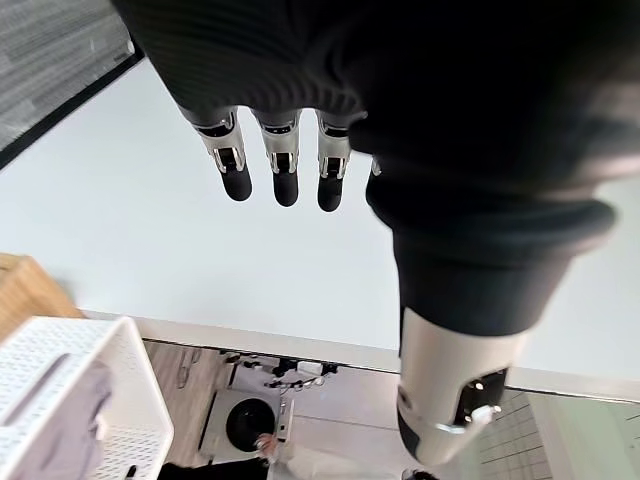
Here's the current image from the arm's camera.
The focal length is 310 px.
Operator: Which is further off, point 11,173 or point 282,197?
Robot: point 11,173
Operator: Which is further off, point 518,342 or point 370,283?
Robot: point 370,283
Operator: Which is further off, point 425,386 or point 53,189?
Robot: point 53,189
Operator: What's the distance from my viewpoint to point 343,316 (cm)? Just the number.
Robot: 48.0
